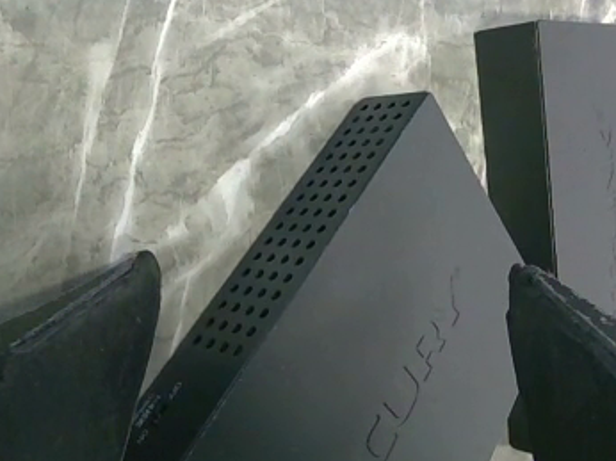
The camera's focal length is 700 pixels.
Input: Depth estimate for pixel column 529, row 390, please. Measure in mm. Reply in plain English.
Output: Relative to the camera, pixel column 529, row 390 sits at a depth of 130mm.
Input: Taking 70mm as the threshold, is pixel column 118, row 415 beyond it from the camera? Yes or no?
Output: Yes
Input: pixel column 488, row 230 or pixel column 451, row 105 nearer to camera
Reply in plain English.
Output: Between pixel column 488, row 230 and pixel column 451, row 105, the one closer to the camera is pixel column 488, row 230.
